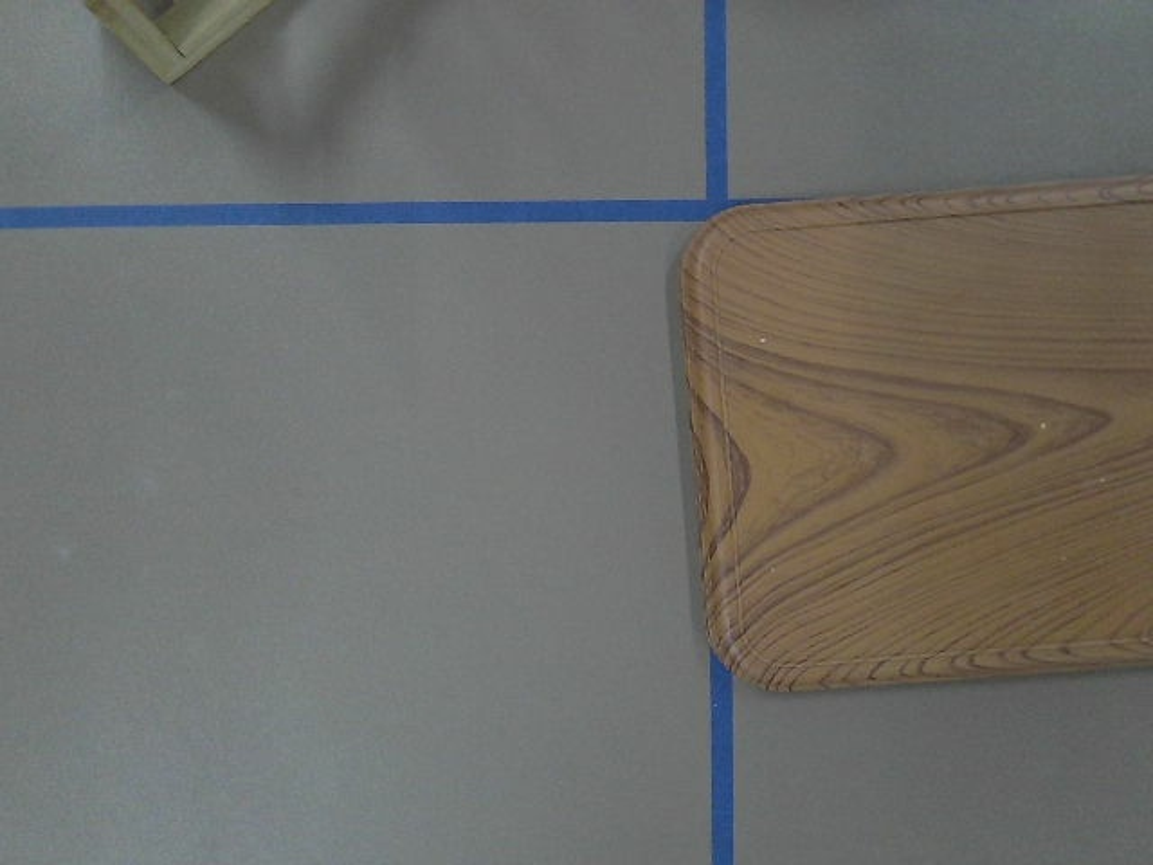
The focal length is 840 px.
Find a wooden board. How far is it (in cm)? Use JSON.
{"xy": [923, 368], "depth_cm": 36.8}
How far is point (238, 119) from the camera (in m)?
0.388
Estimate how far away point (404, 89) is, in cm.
38.8
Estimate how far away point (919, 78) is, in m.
0.384
